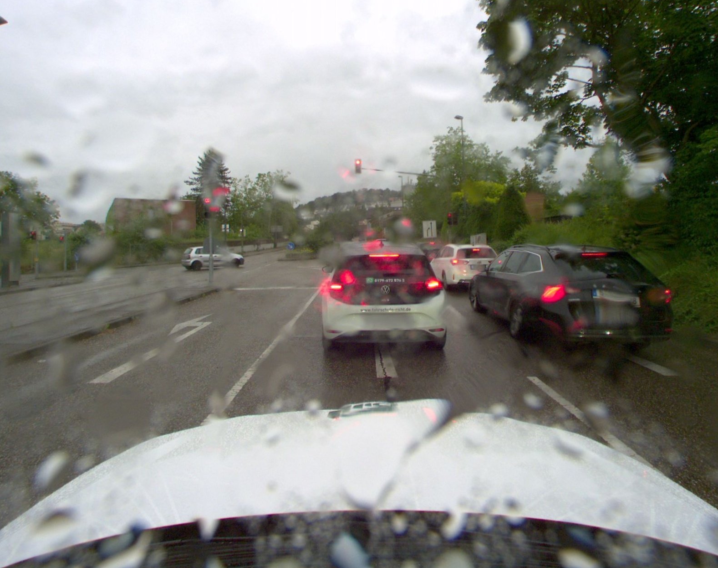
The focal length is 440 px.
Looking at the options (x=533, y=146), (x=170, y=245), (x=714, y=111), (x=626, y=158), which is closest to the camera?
(x=714, y=111)

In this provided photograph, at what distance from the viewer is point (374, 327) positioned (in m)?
5.87

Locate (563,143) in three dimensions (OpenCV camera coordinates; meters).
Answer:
(6.99, -4.74, 14.76)

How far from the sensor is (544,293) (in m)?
5.77

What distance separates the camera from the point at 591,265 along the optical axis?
5.54m

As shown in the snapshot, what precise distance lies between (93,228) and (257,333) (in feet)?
126

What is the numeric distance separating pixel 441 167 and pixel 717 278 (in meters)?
46.8

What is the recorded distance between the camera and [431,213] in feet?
154

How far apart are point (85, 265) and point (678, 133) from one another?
40.9m

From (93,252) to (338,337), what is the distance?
39.3 meters

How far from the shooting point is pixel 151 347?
22.2 feet

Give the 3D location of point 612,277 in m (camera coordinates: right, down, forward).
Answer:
(3.09, -0.09, 5.43)

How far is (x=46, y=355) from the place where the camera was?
21.0 ft

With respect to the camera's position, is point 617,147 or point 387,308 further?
point 617,147

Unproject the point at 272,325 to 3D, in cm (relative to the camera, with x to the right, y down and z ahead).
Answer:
(-162, 74, 833)

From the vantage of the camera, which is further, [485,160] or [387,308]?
[485,160]

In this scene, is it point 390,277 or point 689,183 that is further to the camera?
point 689,183

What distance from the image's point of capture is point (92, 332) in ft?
25.1

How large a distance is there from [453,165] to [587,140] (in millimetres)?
43967

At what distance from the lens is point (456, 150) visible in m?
52.2

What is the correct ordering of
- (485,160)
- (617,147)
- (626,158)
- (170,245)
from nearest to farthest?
(617,147), (626,158), (170,245), (485,160)

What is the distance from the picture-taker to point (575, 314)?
5.55 metres

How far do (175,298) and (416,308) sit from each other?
8.09 m
